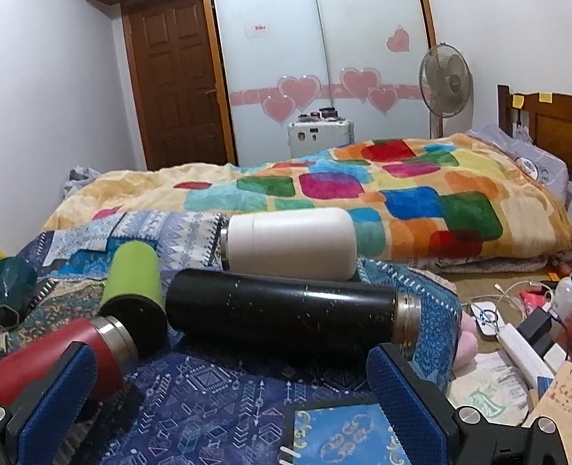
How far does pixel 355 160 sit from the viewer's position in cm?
106.8

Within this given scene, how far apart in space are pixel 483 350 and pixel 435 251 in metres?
0.256

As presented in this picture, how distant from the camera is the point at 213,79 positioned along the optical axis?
8.211 ft

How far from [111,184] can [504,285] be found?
1.103m

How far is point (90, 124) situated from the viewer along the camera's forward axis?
1.987 meters

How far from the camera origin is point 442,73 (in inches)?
57.79

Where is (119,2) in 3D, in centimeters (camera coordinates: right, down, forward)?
(-139.1, -219.4, 213.5)

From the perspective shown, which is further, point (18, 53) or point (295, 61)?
point (295, 61)

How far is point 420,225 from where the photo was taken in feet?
2.213

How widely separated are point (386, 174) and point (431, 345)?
62.7 centimetres

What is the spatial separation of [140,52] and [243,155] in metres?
1.480

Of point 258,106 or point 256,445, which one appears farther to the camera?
point 258,106

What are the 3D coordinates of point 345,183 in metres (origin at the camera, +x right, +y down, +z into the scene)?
(0.159, -0.129, 0.840)

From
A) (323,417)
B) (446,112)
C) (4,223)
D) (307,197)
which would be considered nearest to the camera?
(323,417)

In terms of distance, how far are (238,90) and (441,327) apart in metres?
2.039

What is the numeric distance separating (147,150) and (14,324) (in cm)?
277.4

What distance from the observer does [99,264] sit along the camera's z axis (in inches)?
23.06

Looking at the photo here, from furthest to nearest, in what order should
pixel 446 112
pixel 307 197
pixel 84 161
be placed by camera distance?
pixel 84 161
pixel 446 112
pixel 307 197

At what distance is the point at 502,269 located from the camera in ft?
2.181

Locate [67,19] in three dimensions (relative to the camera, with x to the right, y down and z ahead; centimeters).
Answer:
(-147.6, -162.3, 156.5)

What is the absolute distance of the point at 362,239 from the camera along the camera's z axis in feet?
2.142

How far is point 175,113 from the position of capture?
2.623 meters
